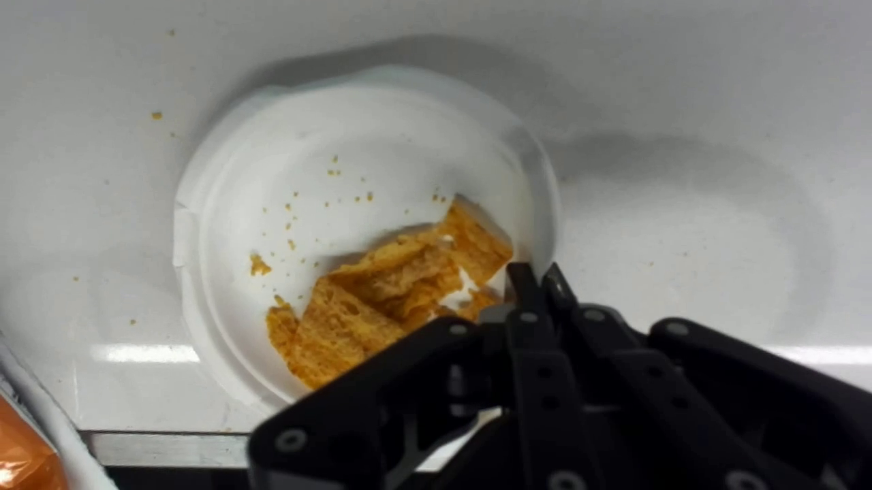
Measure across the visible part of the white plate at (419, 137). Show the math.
Physical size ≈ 14.2 cm
Opposite edges: (182, 295), (517, 119)
Size in the image = √((517 − 182)² + (295 − 119)²) = 378 px
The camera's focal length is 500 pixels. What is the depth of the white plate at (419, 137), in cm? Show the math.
Depth = focal length × physical size ÷ size in the image = 500 × 14.2 ÷ 378 = 18.8 cm
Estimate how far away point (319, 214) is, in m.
0.188
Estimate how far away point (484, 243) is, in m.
0.181
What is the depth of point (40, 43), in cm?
17.7
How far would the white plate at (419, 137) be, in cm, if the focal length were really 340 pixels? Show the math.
Depth = focal length × physical size ÷ size in the image = 340 × 14.2 ÷ 378 = 12.8 cm
